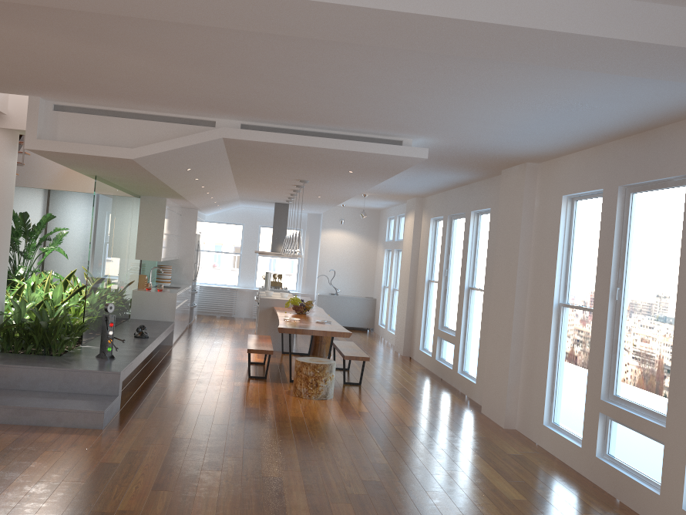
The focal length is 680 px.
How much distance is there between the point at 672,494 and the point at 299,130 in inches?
157

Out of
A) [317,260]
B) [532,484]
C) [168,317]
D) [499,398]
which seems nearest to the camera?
[532,484]

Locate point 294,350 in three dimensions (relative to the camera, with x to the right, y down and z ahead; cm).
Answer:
(-79, 152, 1119)

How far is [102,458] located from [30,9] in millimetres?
3090

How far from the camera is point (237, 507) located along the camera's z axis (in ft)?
13.8

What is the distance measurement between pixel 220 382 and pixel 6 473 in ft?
12.0

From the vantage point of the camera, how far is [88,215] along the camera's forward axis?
10965 millimetres

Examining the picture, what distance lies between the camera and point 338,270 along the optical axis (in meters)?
15.4

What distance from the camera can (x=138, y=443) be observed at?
17.5 feet

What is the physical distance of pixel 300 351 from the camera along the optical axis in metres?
11.2

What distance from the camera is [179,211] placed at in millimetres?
12455

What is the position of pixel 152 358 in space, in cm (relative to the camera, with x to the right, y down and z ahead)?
(-260, 137, 927)

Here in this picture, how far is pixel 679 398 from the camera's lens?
444 centimetres

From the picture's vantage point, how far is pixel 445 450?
5.94 m

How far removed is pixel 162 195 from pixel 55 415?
16.1 ft

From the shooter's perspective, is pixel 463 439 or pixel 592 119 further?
pixel 463 439

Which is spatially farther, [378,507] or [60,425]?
[60,425]

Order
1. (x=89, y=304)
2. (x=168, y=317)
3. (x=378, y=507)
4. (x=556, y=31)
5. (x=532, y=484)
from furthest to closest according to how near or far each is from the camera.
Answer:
(x=168, y=317), (x=89, y=304), (x=532, y=484), (x=378, y=507), (x=556, y=31)

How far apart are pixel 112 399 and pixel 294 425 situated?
65.4 inches

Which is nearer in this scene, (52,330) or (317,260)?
(52,330)

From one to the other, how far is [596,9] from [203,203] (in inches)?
384

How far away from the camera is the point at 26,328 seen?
7.28 metres

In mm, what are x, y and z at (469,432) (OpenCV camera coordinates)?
(1228, 1699, 6662)
